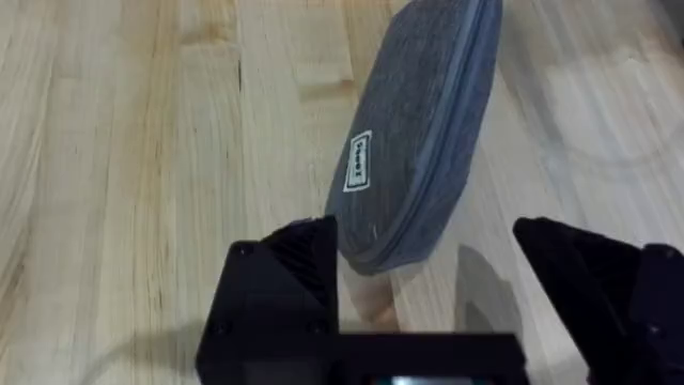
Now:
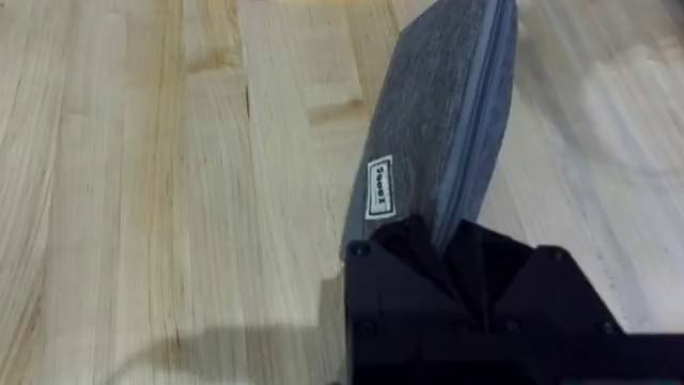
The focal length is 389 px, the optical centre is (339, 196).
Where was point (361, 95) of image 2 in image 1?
[352, 76]
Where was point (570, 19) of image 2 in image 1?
[558, 15]
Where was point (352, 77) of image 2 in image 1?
[344, 58]
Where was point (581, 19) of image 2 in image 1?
[569, 15]
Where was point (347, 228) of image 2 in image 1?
[329, 201]
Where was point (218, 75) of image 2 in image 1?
[211, 48]
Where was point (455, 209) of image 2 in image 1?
[432, 178]
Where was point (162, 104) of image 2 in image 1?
[155, 73]
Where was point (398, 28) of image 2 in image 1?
[391, 13]
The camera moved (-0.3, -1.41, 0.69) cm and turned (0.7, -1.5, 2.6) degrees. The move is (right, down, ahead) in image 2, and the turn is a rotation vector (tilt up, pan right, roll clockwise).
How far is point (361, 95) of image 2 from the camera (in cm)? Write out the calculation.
In image 1: (352, 76)
Lens distortion: small
Corrected for the turn = (352, 76) rotated by (-0.7, 1.5, -2.6) degrees = (357, 80)
Shift in y = 80 - 95 = -15 px
Pixels from centre = 80 - 196 = -116 px
Depth = (focal length × move down - pixels from centre × move ahead) / shift = (389 × (-1.41) - (-116) × 0.69) / (-15) = (-548.49 - (-80.04)) / (-15) = -468.45 / (-15) = 31.2 cm
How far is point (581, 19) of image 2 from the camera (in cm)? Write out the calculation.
In image 1: (569, 15)
Lens distortion: small
Corrected for the turn = (569, 15) rotated by (-0.7, 1.5, -2.6) degrees = (573, 7)
Shift in y = 7 - 19 = -12 px
Pixels from centre = 7 - 196 = -189 px
Depth = (focal length × move down - pixels from centre × move ahead) / shift = (389 × (-1.41) - (-189) × 0.69) / (-12) = (-548.49 - (-130.41)) / (-12) = -418.08 / (-12) = 34.8 cm
